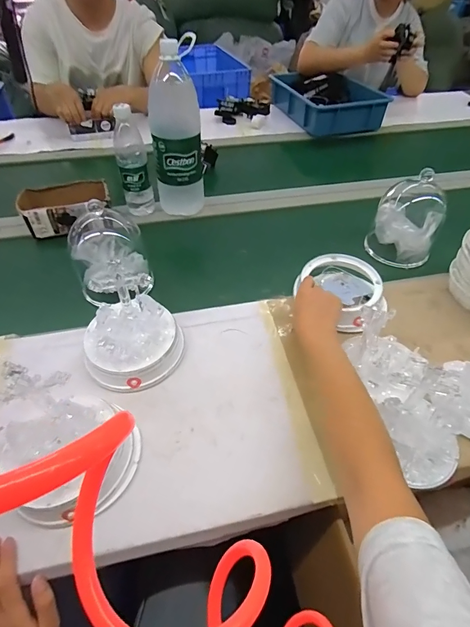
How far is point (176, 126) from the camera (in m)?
0.681
